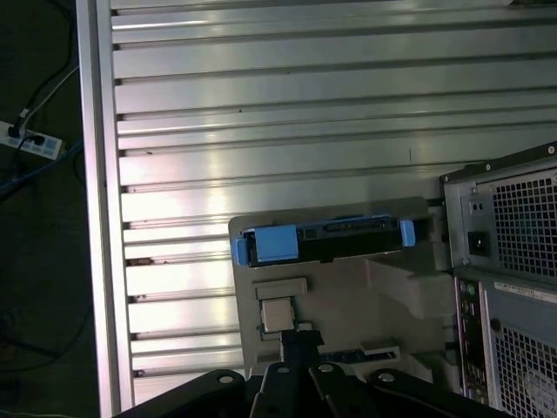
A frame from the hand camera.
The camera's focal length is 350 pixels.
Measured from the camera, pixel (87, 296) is 117.2 cm away.
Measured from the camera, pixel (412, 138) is 38.6 cm away.
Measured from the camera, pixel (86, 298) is 117.2 cm away.
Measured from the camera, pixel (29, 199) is 117.7 cm away.
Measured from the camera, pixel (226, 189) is 37.9 cm away.
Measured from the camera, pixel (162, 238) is 37.6 cm away.
